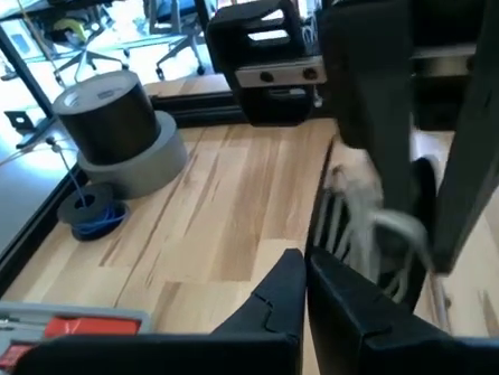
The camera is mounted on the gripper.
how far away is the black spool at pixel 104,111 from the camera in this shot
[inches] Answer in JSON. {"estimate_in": 16.0}
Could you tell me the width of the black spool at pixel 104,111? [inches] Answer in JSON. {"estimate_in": 4.0}
